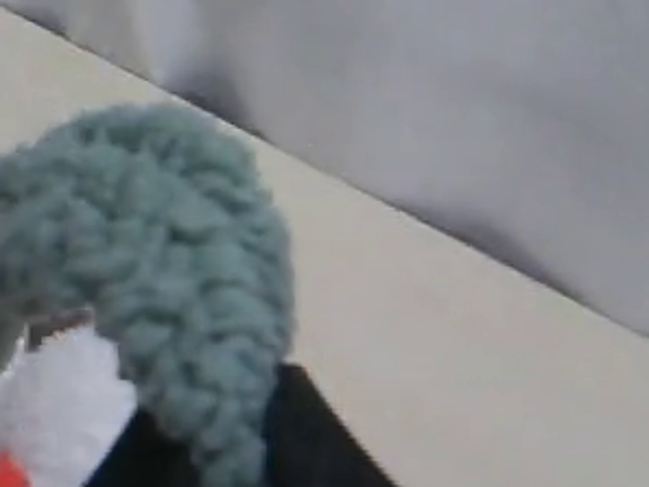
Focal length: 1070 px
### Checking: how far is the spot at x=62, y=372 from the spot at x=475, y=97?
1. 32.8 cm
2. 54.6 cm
1

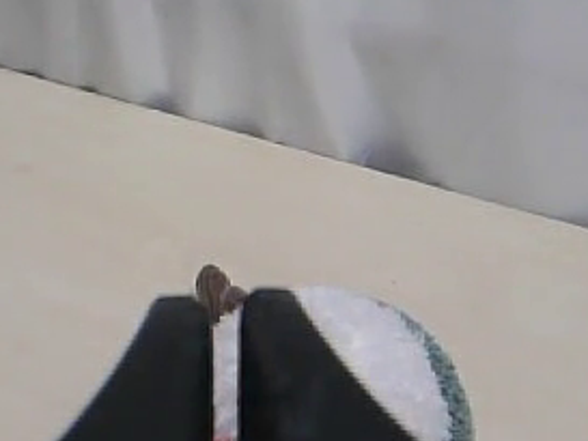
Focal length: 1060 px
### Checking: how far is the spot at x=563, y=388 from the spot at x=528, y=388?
2.0 cm

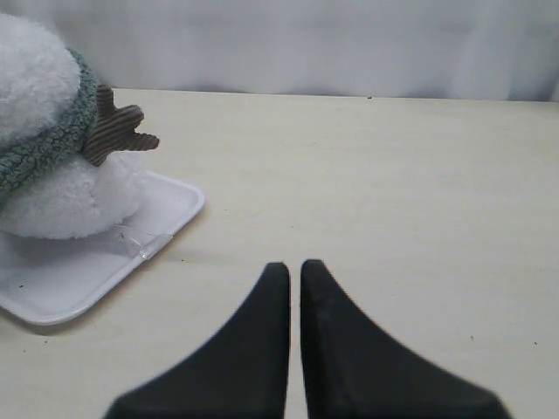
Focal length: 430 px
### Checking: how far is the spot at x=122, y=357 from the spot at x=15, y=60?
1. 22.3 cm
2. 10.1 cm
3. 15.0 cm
1

